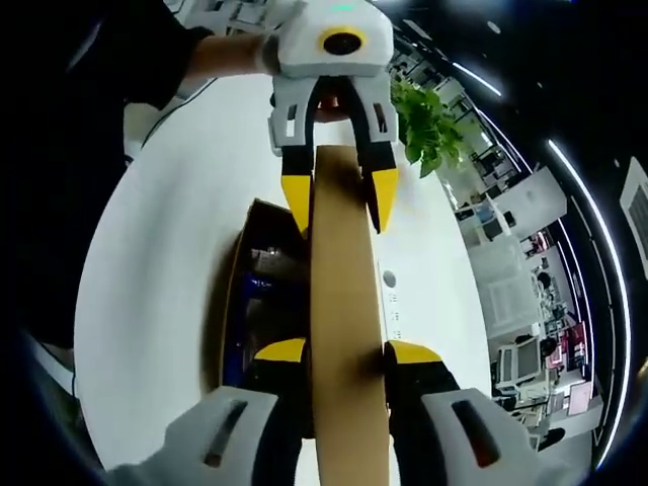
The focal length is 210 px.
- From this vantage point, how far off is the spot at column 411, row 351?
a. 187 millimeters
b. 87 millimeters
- b
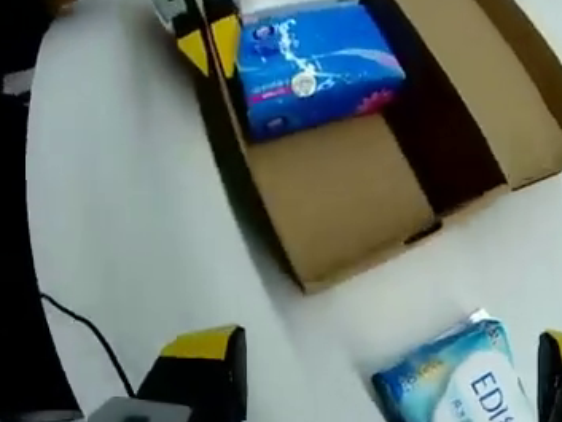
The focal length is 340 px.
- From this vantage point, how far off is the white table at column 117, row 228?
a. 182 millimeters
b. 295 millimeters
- b
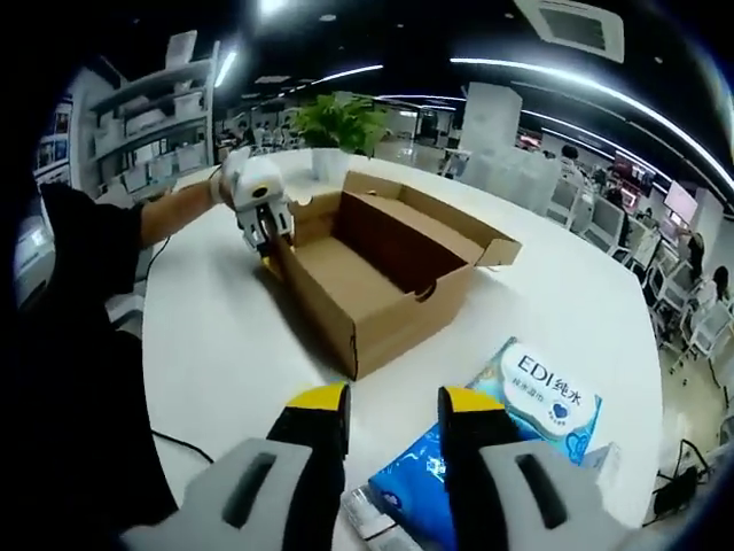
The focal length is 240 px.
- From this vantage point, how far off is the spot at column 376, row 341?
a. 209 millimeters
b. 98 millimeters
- a
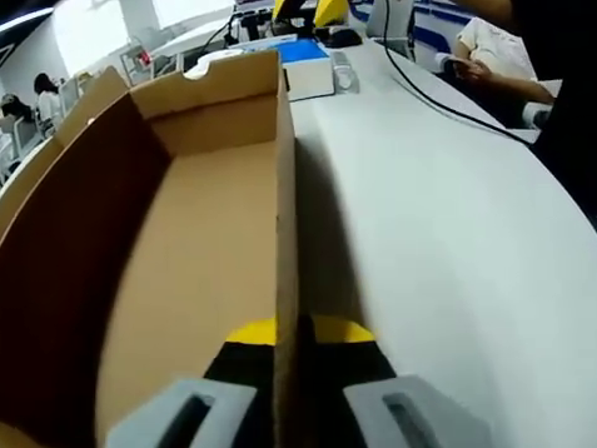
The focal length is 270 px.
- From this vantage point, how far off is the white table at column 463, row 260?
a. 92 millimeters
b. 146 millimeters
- b
